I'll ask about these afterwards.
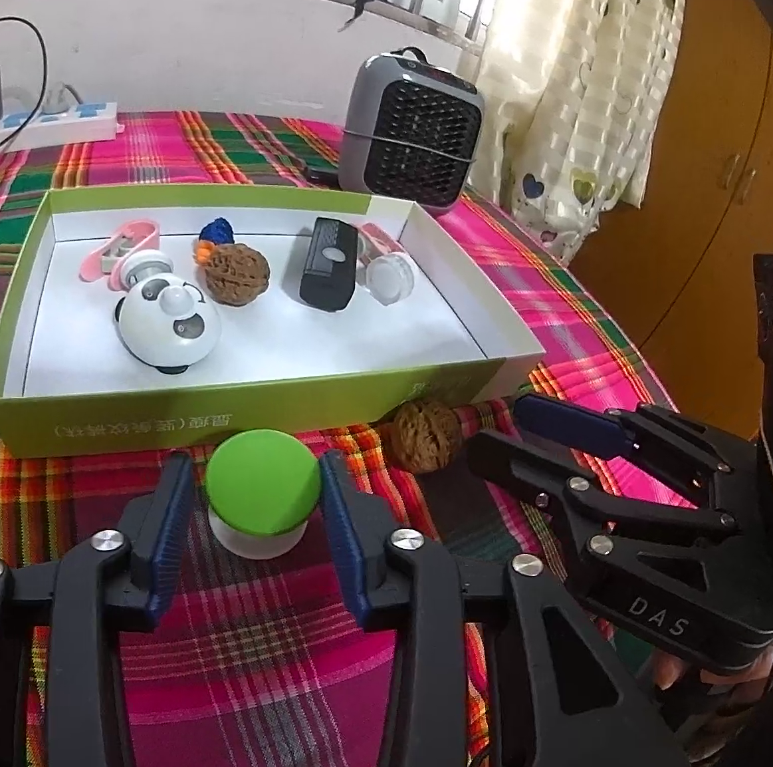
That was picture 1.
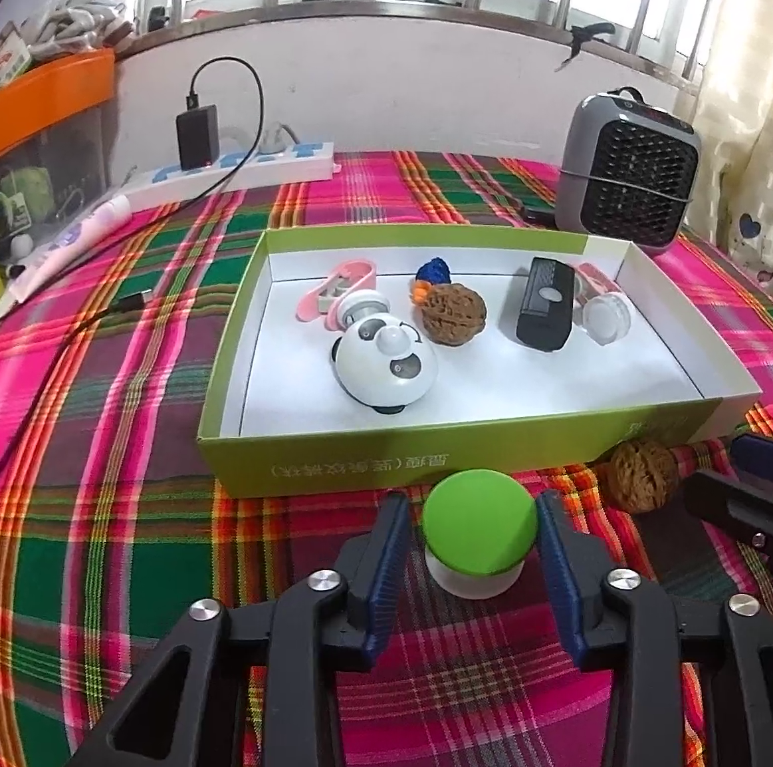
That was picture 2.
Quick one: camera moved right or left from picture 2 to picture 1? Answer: Right
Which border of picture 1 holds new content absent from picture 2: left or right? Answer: Right
